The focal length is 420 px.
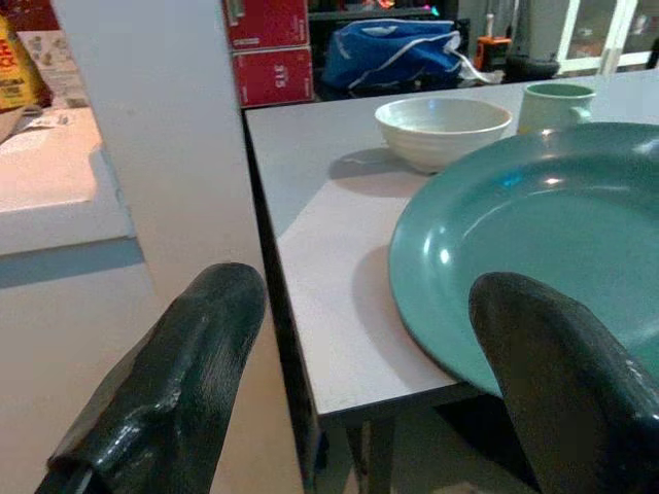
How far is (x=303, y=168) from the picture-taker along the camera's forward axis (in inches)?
20.30

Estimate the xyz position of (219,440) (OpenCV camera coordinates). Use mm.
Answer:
(-21, 36, 77)

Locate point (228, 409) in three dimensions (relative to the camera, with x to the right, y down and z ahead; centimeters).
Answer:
(-2.1, 3.1, 8.1)

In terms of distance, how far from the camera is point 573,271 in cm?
26.9

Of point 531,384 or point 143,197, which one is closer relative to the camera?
point 531,384

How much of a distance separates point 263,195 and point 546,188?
0.293m

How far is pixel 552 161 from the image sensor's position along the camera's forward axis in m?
0.307

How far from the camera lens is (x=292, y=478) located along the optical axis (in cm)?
54.3

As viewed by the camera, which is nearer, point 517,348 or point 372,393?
point 517,348

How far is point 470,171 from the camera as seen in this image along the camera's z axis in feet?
1.048

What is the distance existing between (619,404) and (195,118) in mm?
276

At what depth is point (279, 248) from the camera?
36.7 centimetres

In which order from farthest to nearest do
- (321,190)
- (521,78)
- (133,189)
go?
(521,78) > (321,190) > (133,189)

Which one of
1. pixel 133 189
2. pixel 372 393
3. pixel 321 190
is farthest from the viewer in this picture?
pixel 321 190

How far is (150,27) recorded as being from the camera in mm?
244

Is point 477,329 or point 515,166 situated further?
point 515,166

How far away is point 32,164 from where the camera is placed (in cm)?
35.7

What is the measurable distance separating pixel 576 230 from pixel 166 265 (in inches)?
11.98

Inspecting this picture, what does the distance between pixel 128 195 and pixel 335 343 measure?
0.178 m

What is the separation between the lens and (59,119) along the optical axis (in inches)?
19.36

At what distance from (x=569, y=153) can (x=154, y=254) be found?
0.320 meters

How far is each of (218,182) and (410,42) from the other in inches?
27.10

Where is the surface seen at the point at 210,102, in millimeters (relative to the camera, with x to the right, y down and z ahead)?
(-80, -95, 272)
